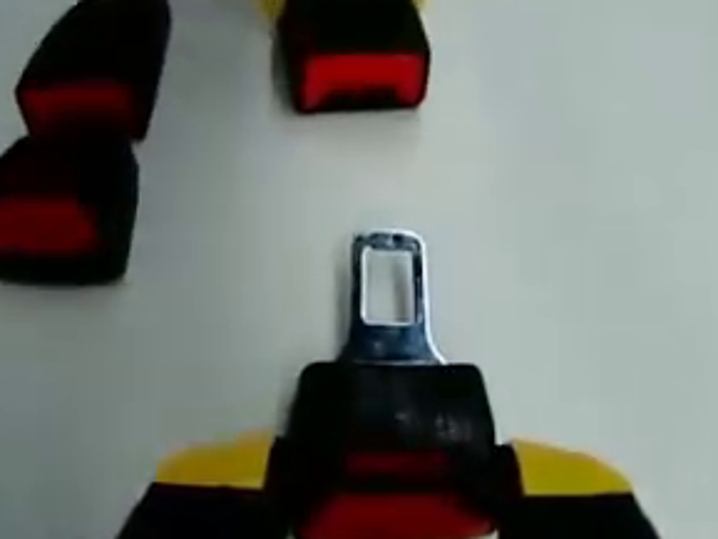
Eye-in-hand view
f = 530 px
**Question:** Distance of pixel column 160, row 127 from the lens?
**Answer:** 184 mm.

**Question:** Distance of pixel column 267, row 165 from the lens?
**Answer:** 178 mm.

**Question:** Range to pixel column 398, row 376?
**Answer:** 129 mm.

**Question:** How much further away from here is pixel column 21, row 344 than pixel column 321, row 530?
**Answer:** 34 mm.

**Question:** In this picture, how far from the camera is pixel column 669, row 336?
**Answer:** 156 mm.

